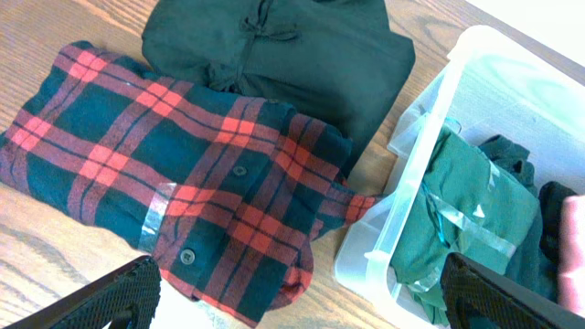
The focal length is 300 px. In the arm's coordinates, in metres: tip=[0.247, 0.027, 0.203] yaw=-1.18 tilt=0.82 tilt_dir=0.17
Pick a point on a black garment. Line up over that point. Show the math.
Black garment: at (312, 54)
Spot straight below the gripper: (249, 268)
Offset right in the picture ~ 0.056 m
Offset up in the picture ~ 0.220 m
Picture right, in the arm's axes = (cos(yaw), sin(yaw)) = (cos(-1.18), sin(-1.18)) = (0.381, -0.925)
Picture up, in the arm's axes = (-sin(yaw), cos(yaw)) = (0.925, 0.381)
Move = offset right * picture right + offset up * picture up = 0.056 * (0.381, -0.925) + 0.220 * (0.925, 0.381) = (0.225, 0.032) m
Target = tip + move = (0.247, 0.027) + (0.225, 0.032) = (0.472, 0.059) m
Length of the move = sqrt(0.225**2 + 0.032**2) = 0.227 m
Lined up before moving (within 0.02 m)? 0.227 >= 0.02, so no
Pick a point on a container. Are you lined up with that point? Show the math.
Container: at (498, 92)
Spot straight below the gripper: (249, 268)
Offset right in the picture ~ 0.252 m
Offset up in the picture ~ 0.179 m
Picture right, in the arm's axes = (cos(yaw), sin(yaw)) = (cos(-1.18), sin(-1.18)) = (0.381, -0.925)
Picture up, in the arm's axes = (-sin(yaw), cos(yaw)) = (0.925, 0.381)
Move = offset right * picture right + offset up * picture up = 0.252 * (0.381, -0.925) + 0.179 * (0.925, 0.381) = (0.262, -0.165) m
Target = tip + move = (0.247, 0.027) + (0.262, -0.165) = (0.509, -0.138) m
Length of the move = sqrt(0.262**2 + (-0.165)**2) = 0.310 m
Lined up (within 0.02 m)? 0.310 >= 0.02, so no
